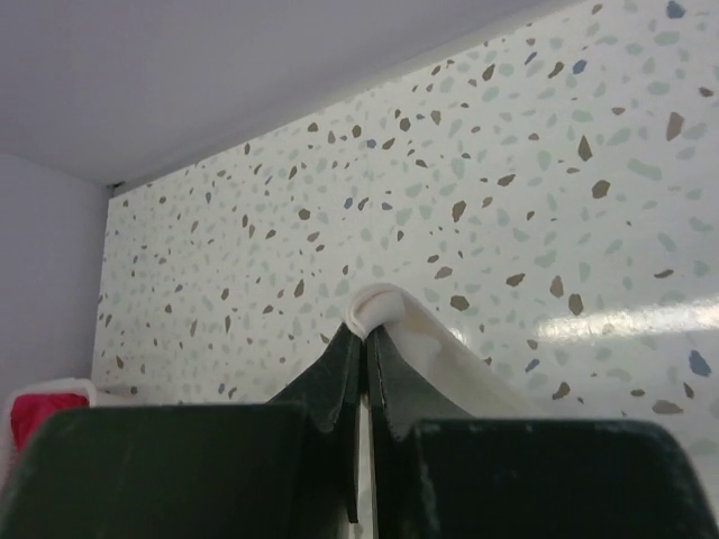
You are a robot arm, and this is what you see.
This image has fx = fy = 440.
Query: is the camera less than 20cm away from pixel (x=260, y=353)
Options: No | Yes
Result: No
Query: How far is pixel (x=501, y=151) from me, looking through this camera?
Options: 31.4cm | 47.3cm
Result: 47.3cm
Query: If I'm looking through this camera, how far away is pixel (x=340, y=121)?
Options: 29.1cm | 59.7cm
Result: 59.7cm
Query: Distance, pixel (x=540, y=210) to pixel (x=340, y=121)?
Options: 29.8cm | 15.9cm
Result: 29.8cm
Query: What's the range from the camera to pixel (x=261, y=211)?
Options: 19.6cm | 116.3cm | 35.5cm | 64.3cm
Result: 64.3cm
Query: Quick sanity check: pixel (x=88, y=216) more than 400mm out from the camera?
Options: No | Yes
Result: Yes
